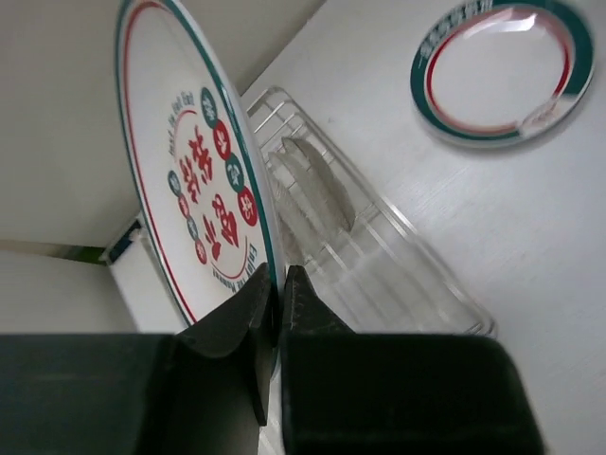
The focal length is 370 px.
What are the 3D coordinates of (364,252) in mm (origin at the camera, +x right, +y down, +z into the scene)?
(94, 29, 514)

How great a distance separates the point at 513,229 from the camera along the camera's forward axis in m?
0.44

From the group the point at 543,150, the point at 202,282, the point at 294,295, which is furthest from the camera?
the point at 543,150

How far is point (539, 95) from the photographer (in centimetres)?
42.8

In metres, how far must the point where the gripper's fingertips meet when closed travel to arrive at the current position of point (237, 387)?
0.09

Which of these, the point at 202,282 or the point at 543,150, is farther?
the point at 543,150

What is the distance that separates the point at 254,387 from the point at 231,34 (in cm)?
59.6

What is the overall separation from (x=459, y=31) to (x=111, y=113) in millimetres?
501

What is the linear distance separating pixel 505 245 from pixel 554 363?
0.14 metres

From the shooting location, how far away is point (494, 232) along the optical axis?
44.5 centimetres

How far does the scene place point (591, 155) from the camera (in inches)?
16.22

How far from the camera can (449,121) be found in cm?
46.9

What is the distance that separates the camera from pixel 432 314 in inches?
18.16

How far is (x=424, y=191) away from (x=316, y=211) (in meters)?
0.16

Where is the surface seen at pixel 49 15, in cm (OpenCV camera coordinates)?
(-27.9, -24.4, 41.7)

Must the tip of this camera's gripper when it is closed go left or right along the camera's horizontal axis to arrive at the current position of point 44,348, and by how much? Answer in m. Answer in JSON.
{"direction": "left", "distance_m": 0.017}

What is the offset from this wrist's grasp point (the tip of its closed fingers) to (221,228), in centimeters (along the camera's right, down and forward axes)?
(-3.5, -1.8, 5.2)

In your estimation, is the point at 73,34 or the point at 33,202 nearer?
the point at 73,34

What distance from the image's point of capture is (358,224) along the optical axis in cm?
52.4

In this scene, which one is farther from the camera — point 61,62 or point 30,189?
point 30,189

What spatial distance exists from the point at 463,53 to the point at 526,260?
273 millimetres

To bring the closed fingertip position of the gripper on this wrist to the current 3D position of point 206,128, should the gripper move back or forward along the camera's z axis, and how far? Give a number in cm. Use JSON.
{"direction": "forward", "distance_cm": 2.8}

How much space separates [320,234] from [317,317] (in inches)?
13.80

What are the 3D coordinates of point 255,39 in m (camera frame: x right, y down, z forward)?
(-0.065, -0.308, 0.594)

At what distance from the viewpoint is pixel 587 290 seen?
39.5cm

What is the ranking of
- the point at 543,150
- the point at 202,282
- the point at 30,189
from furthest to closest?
the point at 30,189 > the point at 543,150 > the point at 202,282

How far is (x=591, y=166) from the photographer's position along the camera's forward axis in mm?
410
